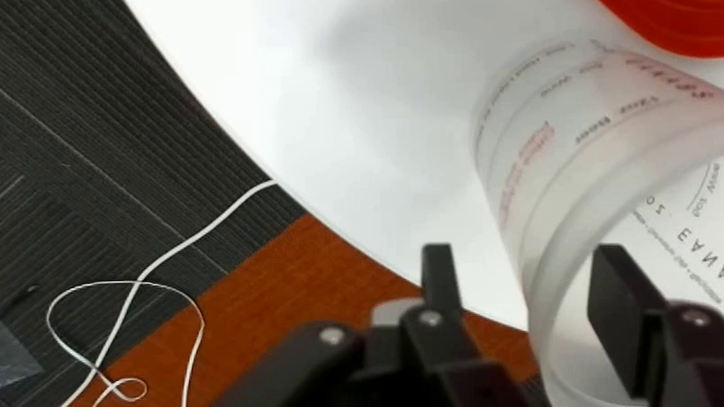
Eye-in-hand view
hey which is further back, pixel (54, 184) or pixel (406, 257)
Answer in a sentence. The farther one is pixel (54, 184).
How far is pixel (430, 152) from where the picture was taken? I need it in mm. Tell me briefly. Roughly 265 millimetres.
Measure the straight-line distance from pixel (105, 210) to pixel (81, 171). I need it in mm. Answer in a sentence. I get 76 millimetres.
